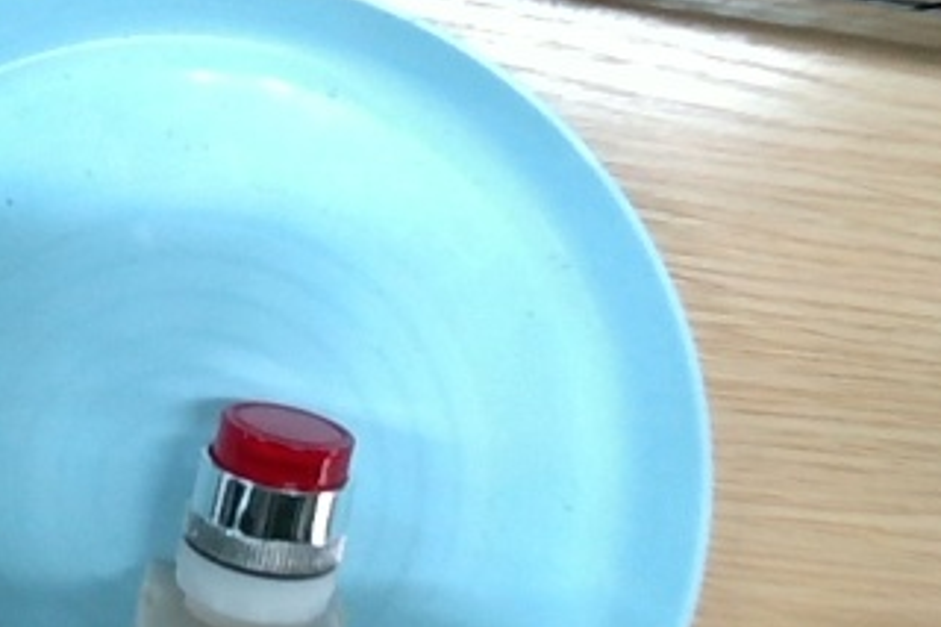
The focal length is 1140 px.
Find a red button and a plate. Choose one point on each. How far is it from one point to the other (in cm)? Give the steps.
Red button: at (283, 448), depth: about 18.6 cm
Plate: at (95, 201), depth: about 19.6 cm
Difference across the image: about 5.3 cm
Depth difference = 19.6 - 18.6 = 1.0 cm
Straight-line distance = sqrt(difference across the image^2 + depth difference^2) = sqrt(5.3^2 + 1.0^2) = 5.4 cm
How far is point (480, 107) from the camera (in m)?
0.19
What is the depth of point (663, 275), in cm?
19.9
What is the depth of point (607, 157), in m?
0.21
